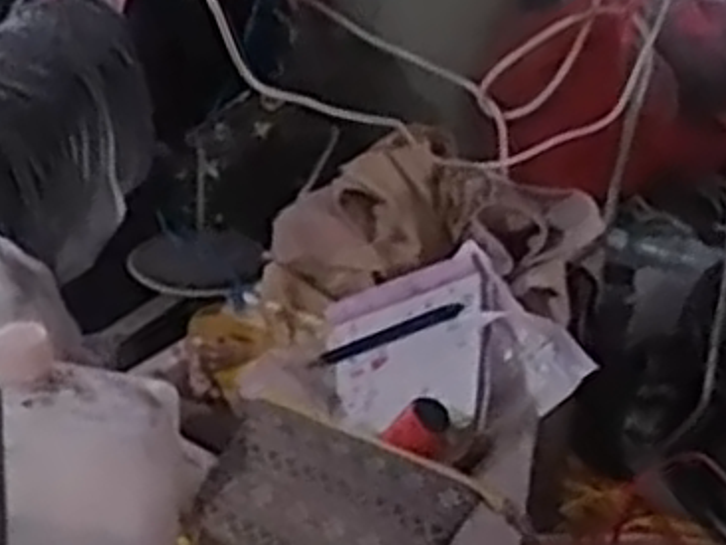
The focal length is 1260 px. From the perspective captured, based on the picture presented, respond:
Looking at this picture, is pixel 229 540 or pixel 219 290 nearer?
pixel 229 540

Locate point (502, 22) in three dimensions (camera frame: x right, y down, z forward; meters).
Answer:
(0.132, -0.235, 1.185)

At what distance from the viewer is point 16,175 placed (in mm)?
1051

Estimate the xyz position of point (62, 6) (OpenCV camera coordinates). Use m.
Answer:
(-0.265, -0.235, 1.130)

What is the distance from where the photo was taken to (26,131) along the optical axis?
3.484ft

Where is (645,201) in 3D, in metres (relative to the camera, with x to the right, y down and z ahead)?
(0.271, -0.069, 1.198)

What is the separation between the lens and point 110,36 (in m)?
1.142

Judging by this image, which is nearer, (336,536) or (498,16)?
(336,536)

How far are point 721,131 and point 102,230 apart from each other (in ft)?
1.856

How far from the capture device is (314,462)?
28.98 inches

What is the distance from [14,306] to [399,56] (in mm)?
507

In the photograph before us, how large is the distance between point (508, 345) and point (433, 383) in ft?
0.190

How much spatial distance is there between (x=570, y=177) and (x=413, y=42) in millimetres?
241

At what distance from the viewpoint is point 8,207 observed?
40.92 inches

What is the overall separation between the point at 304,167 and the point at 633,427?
384 millimetres

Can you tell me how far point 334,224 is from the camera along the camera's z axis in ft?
3.467

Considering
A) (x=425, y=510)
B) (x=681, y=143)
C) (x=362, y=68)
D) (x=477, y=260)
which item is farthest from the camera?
(x=362, y=68)

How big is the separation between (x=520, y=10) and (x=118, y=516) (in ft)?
2.146

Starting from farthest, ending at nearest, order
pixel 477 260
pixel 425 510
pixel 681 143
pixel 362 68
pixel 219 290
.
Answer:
1. pixel 362 68
2. pixel 681 143
3. pixel 219 290
4. pixel 477 260
5. pixel 425 510

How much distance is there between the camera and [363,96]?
128.6cm

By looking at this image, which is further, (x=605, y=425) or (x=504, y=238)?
(x=605, y=425)

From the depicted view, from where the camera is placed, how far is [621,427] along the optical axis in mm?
1095

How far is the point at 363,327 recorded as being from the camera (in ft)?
3.022
